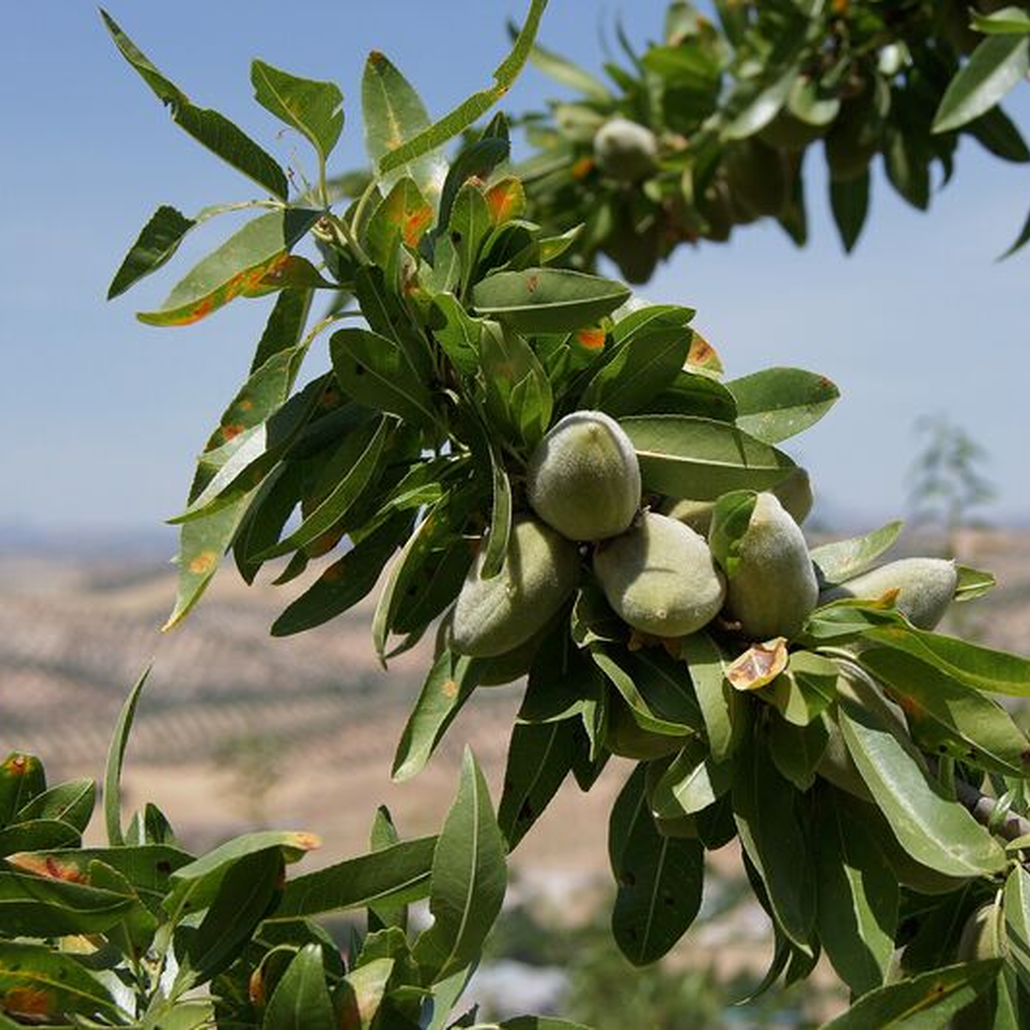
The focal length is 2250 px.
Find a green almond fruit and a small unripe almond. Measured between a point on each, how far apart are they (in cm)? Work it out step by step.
Green almond fruit: at (773, 575), depth ≈ 56.0 cm
Small unripe almond: at (585, 477), depth ≈ 55.3 cm
Difference in the image plane ≈ 5.2 cm
Depth difference = 56.0 − 55.3 = 0.7 cm
Straight-line distance = √(difference in the image plane² + depth difference²) = √(5.2² + 0.7²) = 5.2 cm
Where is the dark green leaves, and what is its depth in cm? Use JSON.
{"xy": [463, 879], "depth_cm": 53.9}
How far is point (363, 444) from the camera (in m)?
0.573
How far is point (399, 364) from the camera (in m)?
0.559
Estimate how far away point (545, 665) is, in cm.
58.7
